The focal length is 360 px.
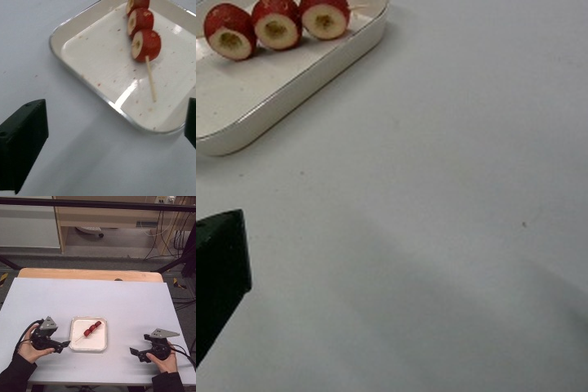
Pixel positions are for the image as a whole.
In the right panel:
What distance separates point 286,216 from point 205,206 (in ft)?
0.145

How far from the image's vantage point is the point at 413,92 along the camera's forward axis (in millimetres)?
182

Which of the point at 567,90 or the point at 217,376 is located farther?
the point at 567,90

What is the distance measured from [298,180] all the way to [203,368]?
3.20 inches

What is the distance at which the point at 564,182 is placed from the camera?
135 millimetres

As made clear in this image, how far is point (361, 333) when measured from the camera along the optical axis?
116mm

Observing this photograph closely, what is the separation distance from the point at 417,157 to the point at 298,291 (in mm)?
74

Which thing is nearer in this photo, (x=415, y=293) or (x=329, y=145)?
(x=415, y=293)

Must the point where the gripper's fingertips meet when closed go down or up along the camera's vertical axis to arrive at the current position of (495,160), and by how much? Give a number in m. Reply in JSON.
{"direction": "up", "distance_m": 0.021}

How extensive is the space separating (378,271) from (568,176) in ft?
0.265

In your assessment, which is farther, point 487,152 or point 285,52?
point 285,52

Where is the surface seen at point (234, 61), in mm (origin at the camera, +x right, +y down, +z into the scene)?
(-103, -88, 229)

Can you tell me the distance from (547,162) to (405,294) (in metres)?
0.077

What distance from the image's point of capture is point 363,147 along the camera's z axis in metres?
0.166

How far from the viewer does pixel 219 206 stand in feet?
0.531

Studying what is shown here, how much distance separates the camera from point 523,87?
6.65 inches

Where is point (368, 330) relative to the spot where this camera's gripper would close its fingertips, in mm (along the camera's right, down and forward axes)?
(-15, 38, 4)

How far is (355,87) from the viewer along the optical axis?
0.194m

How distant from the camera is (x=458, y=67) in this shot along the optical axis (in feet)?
0.613

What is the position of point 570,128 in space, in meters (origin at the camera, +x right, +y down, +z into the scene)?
(0.075, -0.028, 0.149)

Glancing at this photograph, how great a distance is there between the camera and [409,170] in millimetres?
152

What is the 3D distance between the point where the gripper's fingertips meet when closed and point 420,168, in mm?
44

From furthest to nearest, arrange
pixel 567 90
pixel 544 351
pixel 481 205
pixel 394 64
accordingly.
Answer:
1. pixel 394 64
2. pixel 567 90
3. pixel 481 205
4. pixel 544 351

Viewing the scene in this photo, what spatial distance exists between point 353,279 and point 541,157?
0.088m

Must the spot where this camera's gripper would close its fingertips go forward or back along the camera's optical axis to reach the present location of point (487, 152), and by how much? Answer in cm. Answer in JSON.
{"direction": "forward", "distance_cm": 3.8}

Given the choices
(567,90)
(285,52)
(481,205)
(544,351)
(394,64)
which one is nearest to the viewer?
(544,351)

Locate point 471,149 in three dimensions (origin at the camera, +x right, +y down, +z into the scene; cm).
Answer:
(3.4, -2.0, 15.3)
